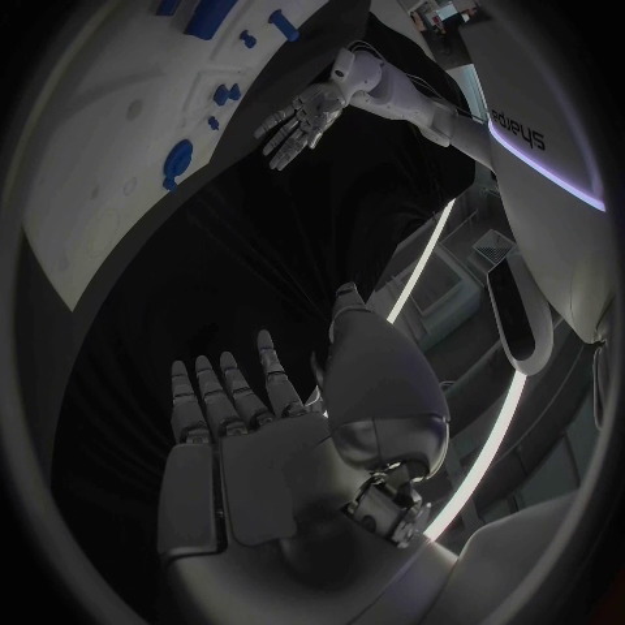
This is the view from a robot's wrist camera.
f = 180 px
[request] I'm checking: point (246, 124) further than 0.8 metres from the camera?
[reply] no
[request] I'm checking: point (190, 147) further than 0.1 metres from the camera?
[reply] yes
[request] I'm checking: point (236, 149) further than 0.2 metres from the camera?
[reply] yes
